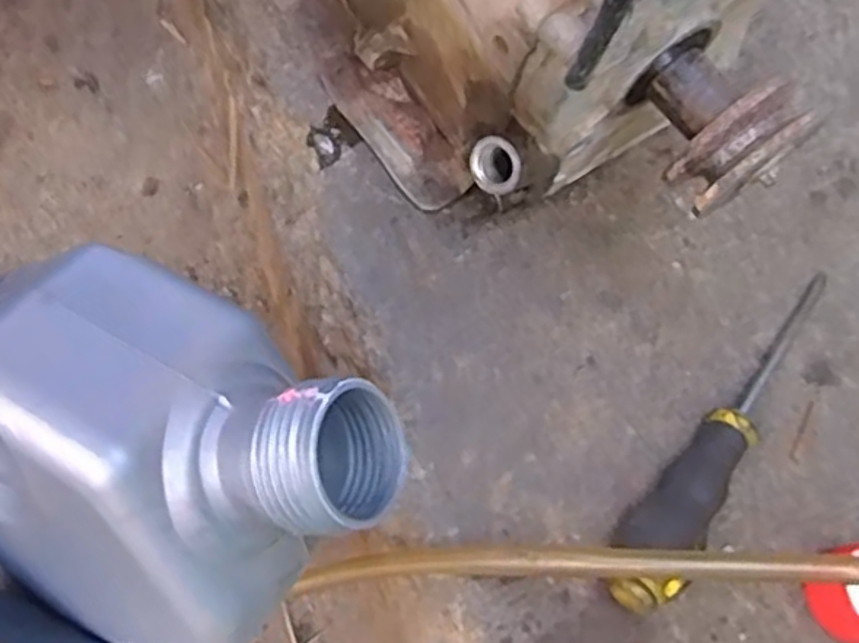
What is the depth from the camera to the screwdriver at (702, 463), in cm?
36.0
